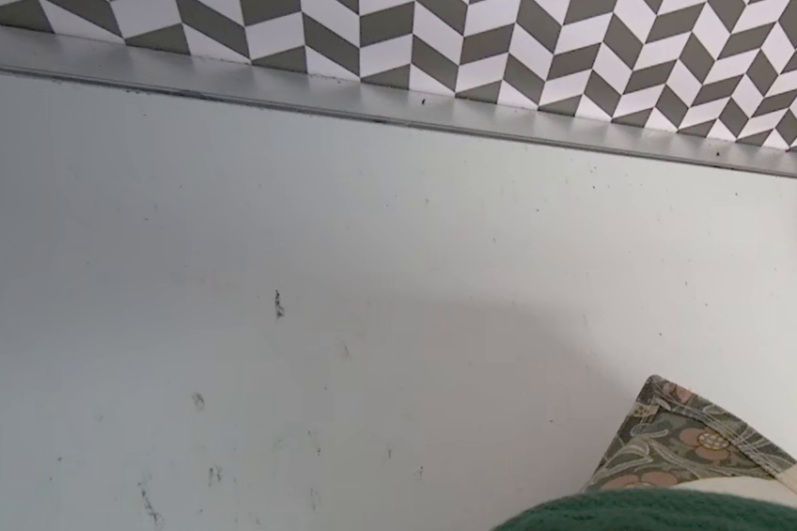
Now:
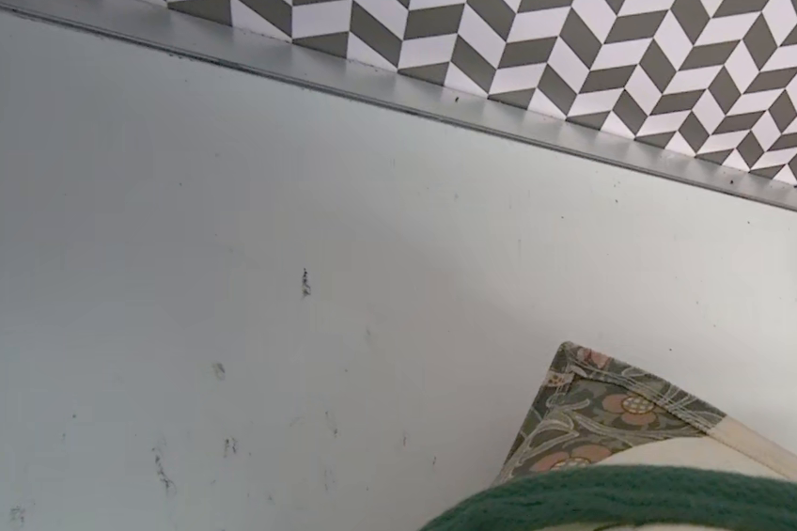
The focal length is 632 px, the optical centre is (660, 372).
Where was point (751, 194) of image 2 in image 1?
[740, 164]
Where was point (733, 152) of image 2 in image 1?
[716, 123]
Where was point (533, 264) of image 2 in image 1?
[514, 260]
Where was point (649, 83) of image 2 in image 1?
[617, 60]
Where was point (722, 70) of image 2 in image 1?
[690, 37]
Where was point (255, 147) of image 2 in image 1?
[222, 173]
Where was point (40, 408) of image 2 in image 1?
[27, 452]
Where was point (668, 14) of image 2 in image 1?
out of view
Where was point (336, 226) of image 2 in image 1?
[310, 243]
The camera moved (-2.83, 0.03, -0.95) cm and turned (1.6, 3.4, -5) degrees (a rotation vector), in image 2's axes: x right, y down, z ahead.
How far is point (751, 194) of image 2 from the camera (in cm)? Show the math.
In image 1: (740, 164)
Lens distortion: small, but non-square pixels can throw off triangulation
Estimated depth ≈ 51.4 cm
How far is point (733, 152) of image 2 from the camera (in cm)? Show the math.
In image 1: (716, 123)
Lens distortion: small, but non-square pixels can throw off triangulation
Estimated depth ≈ 49.1 cm
